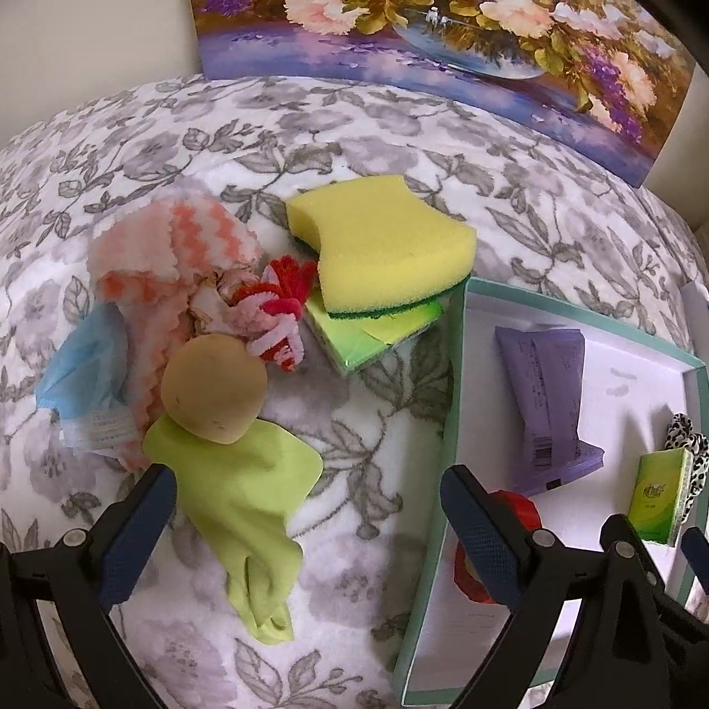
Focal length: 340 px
For a person facing the camera, which one is on their left, the beige puff or the yellow sponge?

the yellow sponge

Tap the yellow sponge on its right side, camera view. Does the yellow sponge end up closer or farther, relative to the beige puff?

closer

